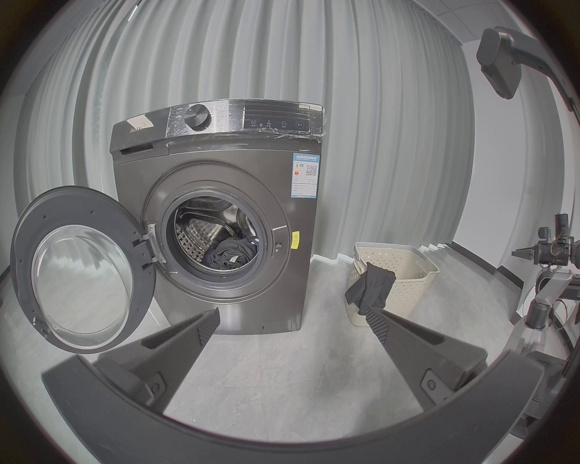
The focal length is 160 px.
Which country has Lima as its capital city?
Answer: Peru
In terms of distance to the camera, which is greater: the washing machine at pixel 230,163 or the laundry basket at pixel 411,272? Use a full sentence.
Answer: Between the washing machine at pixel 230,163 and the laundry basket at pixel 411,272, the one lying at greater depth is the laundry basket.
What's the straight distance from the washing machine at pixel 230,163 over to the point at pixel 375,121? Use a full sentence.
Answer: The Euclidean distance from the washing machine at pixel 230,163 to the point at pixel 375,121 measures 102.4 cm.
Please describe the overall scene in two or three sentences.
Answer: A wide-angle view shows a dark grey front-loading washing machine standing open before pale pleated curtains, with dark fabric inside its drum. To its right, a pale basket stands on the light floor with a dark cloth draped over its edge. The two dark jaws of a gripper extend into the foreground, and further dark equipment is visible at the right edge.
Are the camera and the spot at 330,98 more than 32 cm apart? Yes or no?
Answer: yes
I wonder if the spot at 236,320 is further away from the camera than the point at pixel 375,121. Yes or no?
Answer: no
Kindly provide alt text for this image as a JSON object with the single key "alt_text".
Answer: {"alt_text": "Fisheye view of an open dark grey washing machine containing dark fabric, with a pale basket beside it and gripper jaws in the foreground."}
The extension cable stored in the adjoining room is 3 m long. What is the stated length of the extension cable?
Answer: The extension cable is stated to be 3 m long.
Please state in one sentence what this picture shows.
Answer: The picture shows a dark grey front-loading washing machine with its door open, beside a pale basket with dark fabric hanging over its rim, viewed from above a two-jawed gripper.
